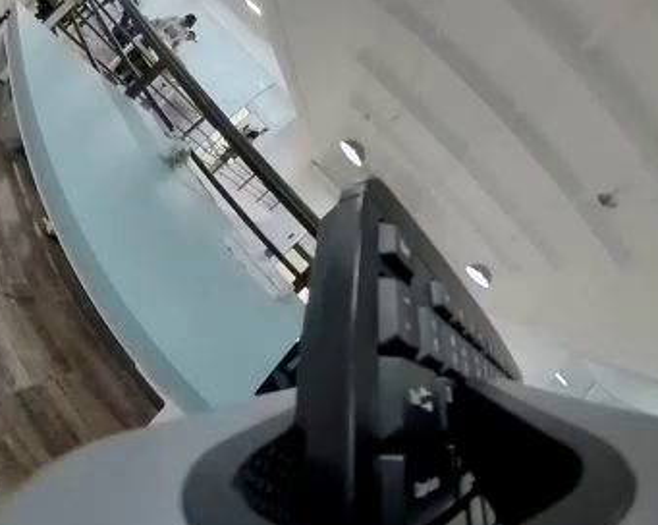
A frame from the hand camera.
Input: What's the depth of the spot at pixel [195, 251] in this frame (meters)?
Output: approximately 0.73 meters
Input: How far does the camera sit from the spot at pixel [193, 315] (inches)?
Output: approximately 22 inches
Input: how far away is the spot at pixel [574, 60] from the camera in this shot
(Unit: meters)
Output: approximately 1.58 meters
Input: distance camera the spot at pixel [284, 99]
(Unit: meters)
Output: approximately 5.99 meters
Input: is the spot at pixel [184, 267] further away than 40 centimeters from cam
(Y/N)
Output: Y
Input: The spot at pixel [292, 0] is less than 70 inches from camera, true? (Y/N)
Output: N
